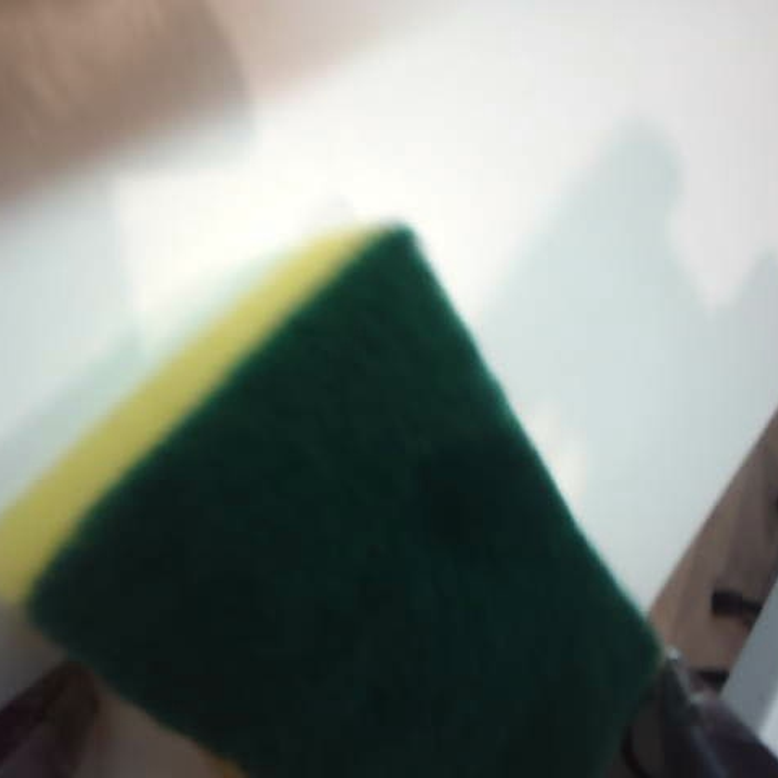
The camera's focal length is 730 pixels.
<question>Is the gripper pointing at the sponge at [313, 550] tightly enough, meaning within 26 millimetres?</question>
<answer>yes</answer>
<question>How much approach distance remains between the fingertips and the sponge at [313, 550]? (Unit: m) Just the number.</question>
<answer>0.025</answer>
